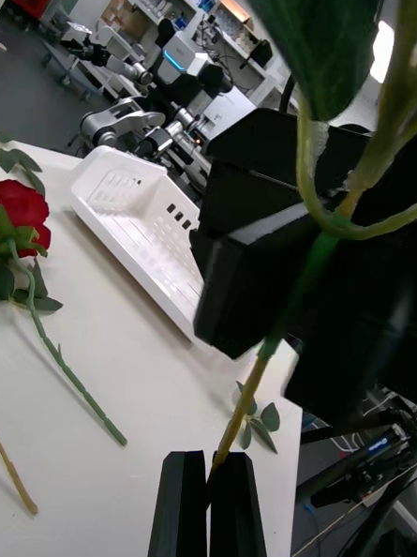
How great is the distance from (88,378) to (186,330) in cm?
19.5

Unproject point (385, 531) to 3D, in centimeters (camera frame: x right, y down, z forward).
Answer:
(101.8, 145.5, 208.2)

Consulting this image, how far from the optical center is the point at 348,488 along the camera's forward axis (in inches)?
39.58

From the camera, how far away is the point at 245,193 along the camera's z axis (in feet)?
0.43

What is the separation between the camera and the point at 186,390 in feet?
1.59

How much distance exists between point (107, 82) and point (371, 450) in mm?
5667

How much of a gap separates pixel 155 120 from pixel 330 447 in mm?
2436

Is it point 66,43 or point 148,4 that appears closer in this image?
point 66,43

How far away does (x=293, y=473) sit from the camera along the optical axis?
530 mm

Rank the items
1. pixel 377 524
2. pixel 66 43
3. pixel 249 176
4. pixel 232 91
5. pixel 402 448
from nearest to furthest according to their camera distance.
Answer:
pixel 249 176, pixel 402 448, pixel 377 524, pixel 66 43, pixel 232 91

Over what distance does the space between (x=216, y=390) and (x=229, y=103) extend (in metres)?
2.66

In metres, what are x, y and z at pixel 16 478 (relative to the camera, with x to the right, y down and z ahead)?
(-0.137, 0.143, 0.259)

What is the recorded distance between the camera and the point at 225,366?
615 mm

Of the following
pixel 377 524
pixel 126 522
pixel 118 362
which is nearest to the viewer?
pixel 126 522

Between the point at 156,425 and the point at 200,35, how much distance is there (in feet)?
6.95

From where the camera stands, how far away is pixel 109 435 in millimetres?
344

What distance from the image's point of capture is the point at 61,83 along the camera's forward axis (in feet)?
14.74

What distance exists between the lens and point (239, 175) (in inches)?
5.12

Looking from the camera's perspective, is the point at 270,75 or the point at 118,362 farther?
the point at 270,75

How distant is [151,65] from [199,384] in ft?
6.90

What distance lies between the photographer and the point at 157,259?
0.72 meters

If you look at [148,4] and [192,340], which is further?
[148,4]

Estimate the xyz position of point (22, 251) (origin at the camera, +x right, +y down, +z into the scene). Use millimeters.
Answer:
(-207, -30, 408)
